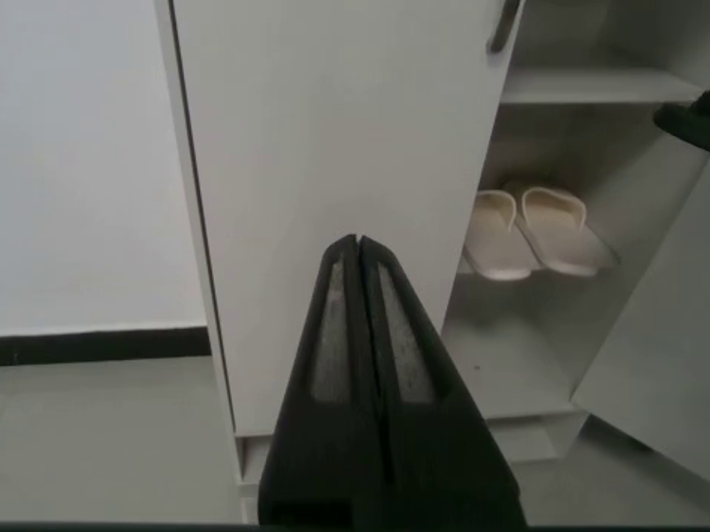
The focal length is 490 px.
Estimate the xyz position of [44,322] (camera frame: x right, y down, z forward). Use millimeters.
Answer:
(-556, 100, 836)

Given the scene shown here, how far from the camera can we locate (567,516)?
2.562 feet

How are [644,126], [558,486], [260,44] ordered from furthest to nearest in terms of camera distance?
1. [558,486]
2. [644,126]
3. [260,44]

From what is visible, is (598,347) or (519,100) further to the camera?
(598,347)

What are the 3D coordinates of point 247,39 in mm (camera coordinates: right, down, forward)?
(-75, -158, 339)

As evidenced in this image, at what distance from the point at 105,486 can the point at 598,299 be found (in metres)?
0.790

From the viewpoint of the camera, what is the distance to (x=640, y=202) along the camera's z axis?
24.37 inches

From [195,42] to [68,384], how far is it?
0.764 m

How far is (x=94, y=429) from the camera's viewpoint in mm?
804

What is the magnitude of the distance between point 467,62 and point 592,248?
37.6 cm

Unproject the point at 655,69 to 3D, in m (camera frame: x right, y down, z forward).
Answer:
(0.336, -0.221, 0.580)

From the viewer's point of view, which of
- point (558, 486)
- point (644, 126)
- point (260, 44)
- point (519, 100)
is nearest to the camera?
point (260, 44)

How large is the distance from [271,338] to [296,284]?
0.265ft

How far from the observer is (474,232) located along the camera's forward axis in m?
0.649

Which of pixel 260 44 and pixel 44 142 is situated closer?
pixel 260 44

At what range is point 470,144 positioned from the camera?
43.1 cm

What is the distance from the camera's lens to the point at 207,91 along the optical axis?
355mm

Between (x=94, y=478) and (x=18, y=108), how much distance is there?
1.852 ft

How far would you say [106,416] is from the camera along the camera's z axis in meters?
0.823

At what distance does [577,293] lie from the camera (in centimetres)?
75.1

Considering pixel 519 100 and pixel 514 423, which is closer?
pixel 519 100

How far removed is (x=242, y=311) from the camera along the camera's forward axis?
0.498m

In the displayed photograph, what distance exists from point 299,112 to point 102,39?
1.223ft
